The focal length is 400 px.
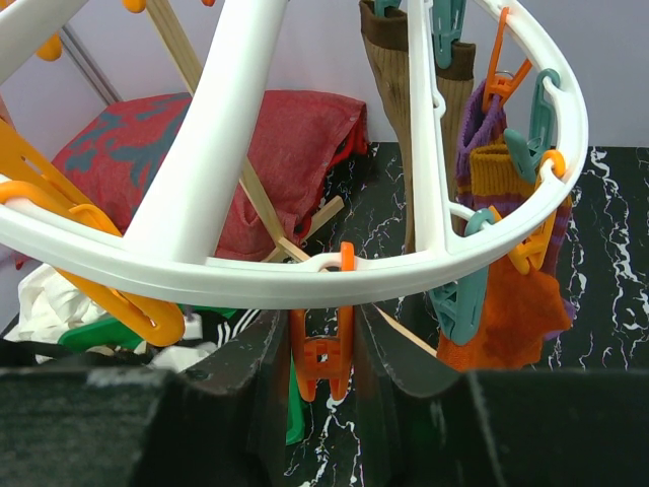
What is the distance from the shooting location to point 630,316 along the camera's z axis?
499mm

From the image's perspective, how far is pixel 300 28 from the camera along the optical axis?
2.223 feet

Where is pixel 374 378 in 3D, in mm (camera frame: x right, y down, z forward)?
(9, 26, 78)

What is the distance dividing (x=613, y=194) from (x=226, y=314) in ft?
2.083

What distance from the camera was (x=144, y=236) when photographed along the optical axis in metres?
0.097

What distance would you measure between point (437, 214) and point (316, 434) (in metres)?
0.456

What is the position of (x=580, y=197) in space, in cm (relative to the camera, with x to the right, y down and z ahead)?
(40.1, -8.0, 62.5)

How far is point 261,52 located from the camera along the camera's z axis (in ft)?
0.453

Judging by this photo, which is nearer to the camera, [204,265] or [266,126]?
[204,265]

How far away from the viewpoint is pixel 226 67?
12.9 cm

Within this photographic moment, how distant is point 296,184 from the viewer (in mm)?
652

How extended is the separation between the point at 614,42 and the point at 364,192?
1.400 ft

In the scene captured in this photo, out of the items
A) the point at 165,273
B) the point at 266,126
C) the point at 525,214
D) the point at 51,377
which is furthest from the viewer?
the point at 266,126

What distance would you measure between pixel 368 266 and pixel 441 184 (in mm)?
45

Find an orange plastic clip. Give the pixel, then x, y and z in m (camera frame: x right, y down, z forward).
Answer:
(322, 350), at (-0.002, 0.030, 0.117)

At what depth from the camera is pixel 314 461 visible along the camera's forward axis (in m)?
0.483

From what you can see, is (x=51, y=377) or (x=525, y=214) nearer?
(x=51, y=377)

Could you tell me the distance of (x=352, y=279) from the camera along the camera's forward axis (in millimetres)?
100
